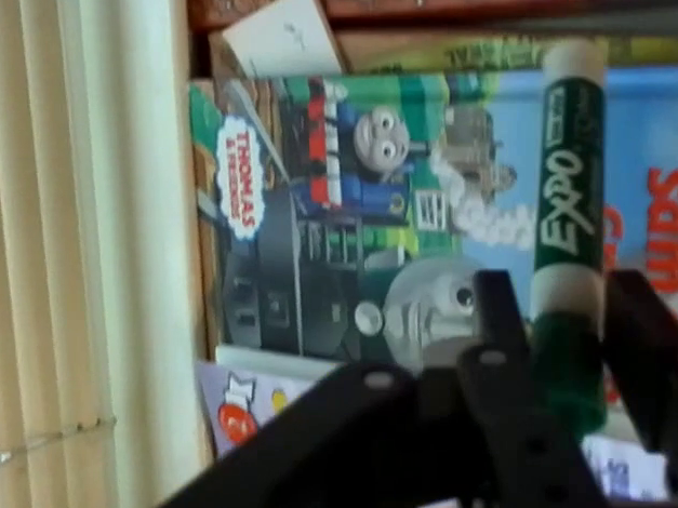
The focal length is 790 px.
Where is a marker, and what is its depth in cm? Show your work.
Location: (569, 239)
Endpoints: (535, 240), (602, 239)
Apparent size = √((602 - 535)² + (240 - 239)²) = 67 px
Actual size ≈ 1.5 cm
Distance from the camera = focal length × actual size / apparent size = 790 × 1.5 / 67 = 17.7 cm
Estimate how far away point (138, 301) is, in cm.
39.8
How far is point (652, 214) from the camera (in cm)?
27.8
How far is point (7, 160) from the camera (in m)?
0.354
